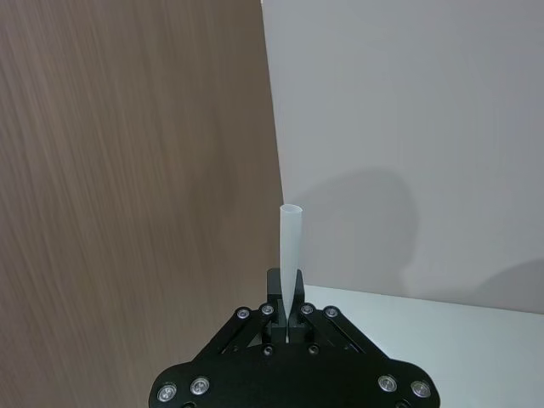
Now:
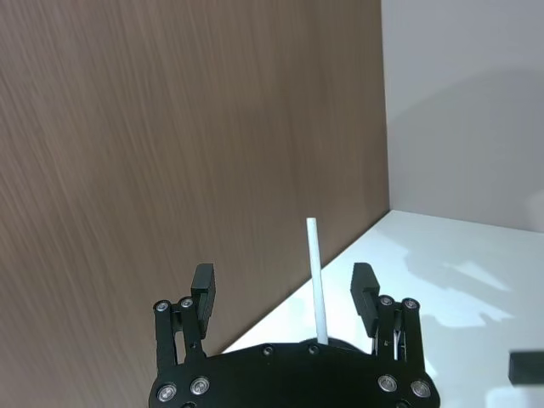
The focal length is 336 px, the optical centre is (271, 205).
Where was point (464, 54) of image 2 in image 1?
[342, 156]
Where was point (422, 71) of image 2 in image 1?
[311, 166]
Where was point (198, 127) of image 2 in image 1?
[109, 252]
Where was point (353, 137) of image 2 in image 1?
[256, 226]
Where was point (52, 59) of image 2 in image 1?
out of view
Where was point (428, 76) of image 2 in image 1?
[316, 170]
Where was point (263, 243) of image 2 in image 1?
[178, 351]
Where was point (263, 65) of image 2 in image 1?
[172, 178]
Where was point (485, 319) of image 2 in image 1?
hidden
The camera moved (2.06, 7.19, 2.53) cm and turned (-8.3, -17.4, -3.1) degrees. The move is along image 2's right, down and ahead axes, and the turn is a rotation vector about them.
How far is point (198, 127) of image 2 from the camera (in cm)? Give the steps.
In image 1: (109, 252)
Lens distortion: small
With the camera's turn undone = (109, 252) rotated by (8.3, 17.4, 3.1) degrees = (222, 195)
Disparity in y = 195 - 127 = 68 px
Pixels from centre = 195 - 205 = -10 px
Depth = (focal length * move down - pixels from centre * move ahead) / disparity = (336 * 7.19 - (-10) * 2.53) / 68 = (2415.84 - (-25.3)) / 68 = 2441.14 / 68 = 35.9 cm
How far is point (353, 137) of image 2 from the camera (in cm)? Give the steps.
In image 1: (256, 226)
Lens distortion: small
With the camera's turn undone = (256, 226) rotated by (8.3, 17.4, 3.1) degrees = (360, 179)
Disparity in y = 179 - 137 = 42 px
Pixels from centre = 179 - 205 = -26 px
Depth = (focal length * move down - pixels from centre * move ahead) / disparity = (336 * 7.19 - (-26) * 2.53) / 42 = (2415.84 - (-65.78)) / 42 = 2481.62 / 42 = 59.1 cm
